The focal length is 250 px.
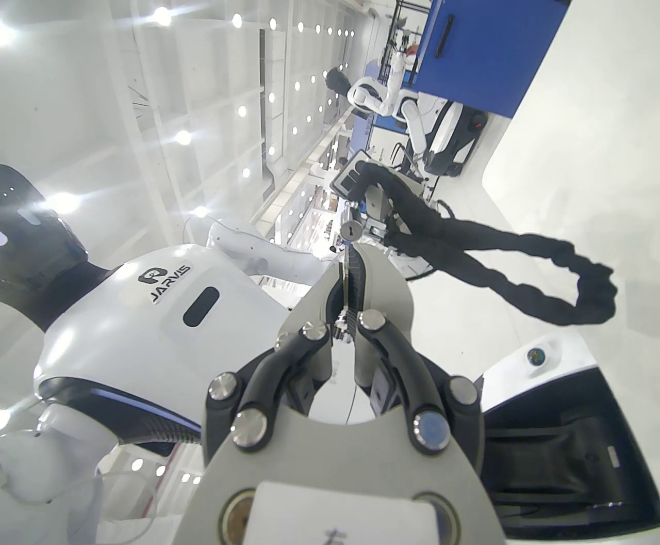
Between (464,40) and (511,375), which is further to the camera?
(464,40)

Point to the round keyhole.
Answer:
(350, 228)

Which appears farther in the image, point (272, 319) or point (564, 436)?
point (564, 436)

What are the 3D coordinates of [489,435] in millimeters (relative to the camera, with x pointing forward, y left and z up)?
(686, -439, -501)

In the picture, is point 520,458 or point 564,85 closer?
point 564,85

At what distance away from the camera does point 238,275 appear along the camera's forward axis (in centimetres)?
45.3

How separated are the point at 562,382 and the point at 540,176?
471 millimetres

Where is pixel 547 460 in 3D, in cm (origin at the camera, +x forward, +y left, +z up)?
(54.1, -49.9, -47.2)

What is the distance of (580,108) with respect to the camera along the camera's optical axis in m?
0.37

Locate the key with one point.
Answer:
(346,275)

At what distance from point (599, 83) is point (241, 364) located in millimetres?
691

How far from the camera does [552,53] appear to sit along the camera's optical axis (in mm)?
484

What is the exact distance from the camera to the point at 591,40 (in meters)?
0.37

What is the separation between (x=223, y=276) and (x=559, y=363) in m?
0.76

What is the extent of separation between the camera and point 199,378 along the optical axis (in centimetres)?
32.4

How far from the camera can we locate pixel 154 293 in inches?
13.05

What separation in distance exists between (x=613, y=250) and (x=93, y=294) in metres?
0.69

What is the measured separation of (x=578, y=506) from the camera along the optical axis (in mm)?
462

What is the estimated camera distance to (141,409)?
291 millimetres
